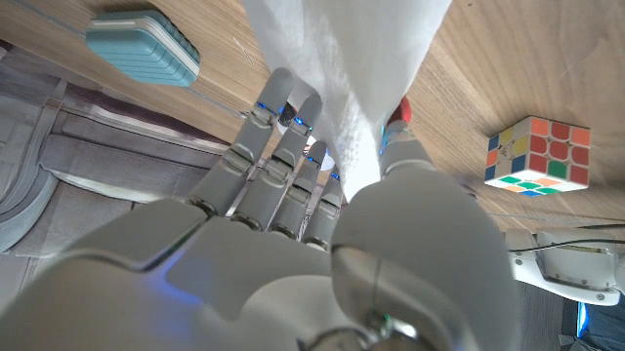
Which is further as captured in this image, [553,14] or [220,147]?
[220,147]

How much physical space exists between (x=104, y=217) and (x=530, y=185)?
84.1 centimetres

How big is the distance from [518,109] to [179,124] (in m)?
0.73

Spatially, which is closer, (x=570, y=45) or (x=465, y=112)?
(x=570, y=45)

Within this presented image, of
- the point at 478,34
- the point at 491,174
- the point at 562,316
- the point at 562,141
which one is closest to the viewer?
the point at 478,34

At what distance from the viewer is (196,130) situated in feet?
2.16

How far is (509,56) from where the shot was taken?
169 mm

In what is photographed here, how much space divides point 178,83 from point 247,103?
121 mm

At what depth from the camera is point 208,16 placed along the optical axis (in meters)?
0.23

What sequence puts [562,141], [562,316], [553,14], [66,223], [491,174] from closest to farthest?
[553,14], [562,141], [491,174], [66,223], [562,316]

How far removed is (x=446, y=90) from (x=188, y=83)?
1.024ft

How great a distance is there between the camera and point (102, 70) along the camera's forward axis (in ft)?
1.47

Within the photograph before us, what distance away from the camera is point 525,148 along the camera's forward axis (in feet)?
0.69

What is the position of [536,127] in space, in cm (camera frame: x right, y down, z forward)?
(21.7, -5.0, 21.1)

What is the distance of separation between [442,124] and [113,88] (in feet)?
2.35

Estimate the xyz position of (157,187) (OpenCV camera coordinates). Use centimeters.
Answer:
(-44.0, 1.3, 61.2)

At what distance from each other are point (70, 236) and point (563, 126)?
90.2 centimetres

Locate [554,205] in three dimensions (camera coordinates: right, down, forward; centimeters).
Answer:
(43.5, 3.8, 39.3)

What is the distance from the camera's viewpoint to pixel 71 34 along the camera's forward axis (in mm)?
345

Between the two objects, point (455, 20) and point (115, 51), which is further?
point (115, 51)

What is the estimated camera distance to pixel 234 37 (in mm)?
242

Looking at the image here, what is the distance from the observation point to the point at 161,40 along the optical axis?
24.0cm

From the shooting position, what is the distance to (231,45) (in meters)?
0.26
